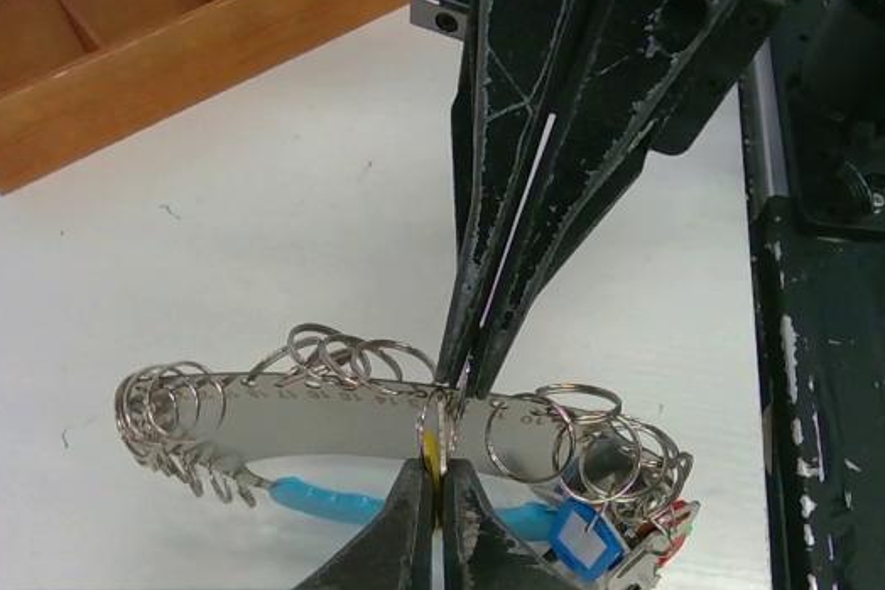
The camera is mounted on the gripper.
how far is the wooden compartment tray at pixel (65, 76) in front of gripper along the direction its pointing
Use cm. Answer in JSON.
Answer: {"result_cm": 26.2}
Before grasping the wooden compartment tray, does the gripper need to go left? Answer in JSON.
Answer: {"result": true}
